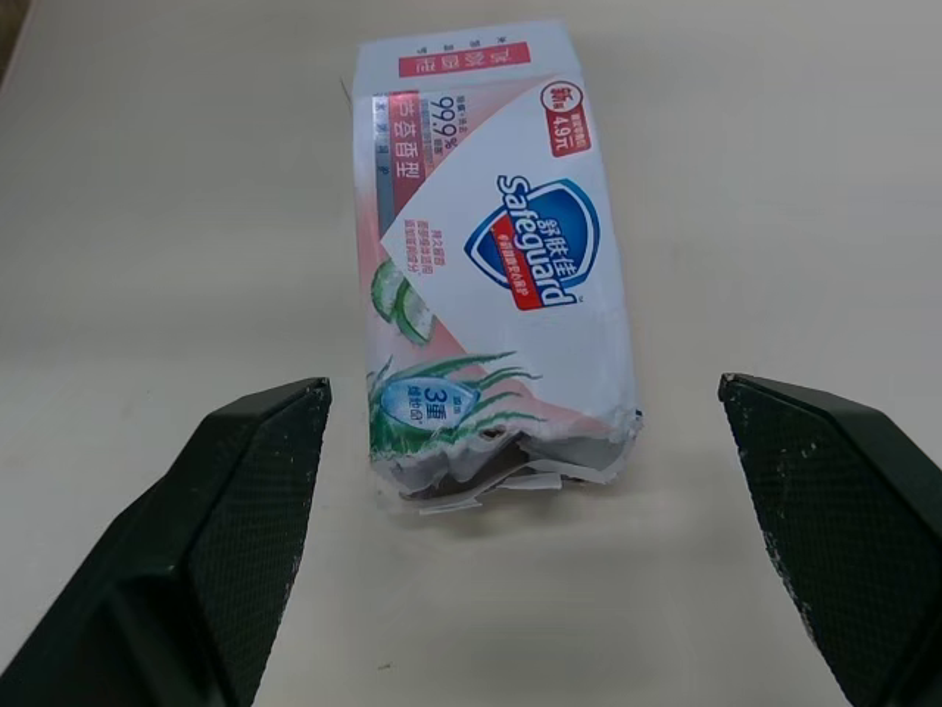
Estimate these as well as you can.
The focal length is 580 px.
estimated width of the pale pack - 5.3 centimetres
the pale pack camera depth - 10.8 centimetres
